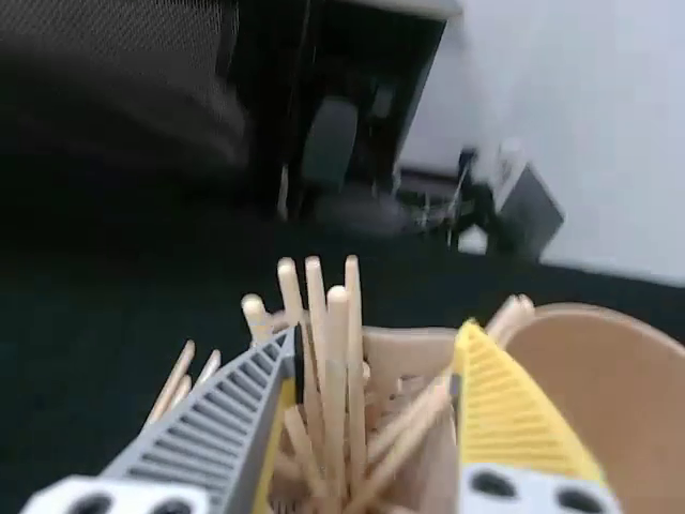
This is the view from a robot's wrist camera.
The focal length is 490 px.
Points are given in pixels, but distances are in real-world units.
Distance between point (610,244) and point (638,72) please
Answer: approx. 384 mm
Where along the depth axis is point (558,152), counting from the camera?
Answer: approx. 1368 mm
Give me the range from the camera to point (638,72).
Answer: approx. 1072 mm
